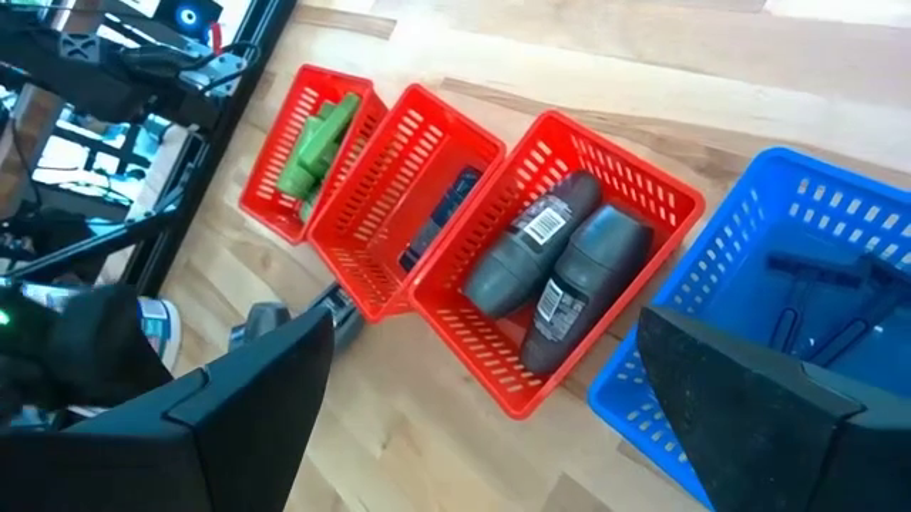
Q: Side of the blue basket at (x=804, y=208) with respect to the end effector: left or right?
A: right
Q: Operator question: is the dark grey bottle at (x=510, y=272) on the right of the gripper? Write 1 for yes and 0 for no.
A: 1
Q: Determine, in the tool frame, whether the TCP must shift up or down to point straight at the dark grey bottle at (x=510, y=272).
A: down
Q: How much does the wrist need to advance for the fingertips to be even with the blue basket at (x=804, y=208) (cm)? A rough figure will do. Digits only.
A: 13
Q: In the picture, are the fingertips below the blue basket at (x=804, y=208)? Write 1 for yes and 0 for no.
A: 1
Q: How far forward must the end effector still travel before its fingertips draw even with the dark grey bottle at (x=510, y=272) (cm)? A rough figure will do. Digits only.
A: 17
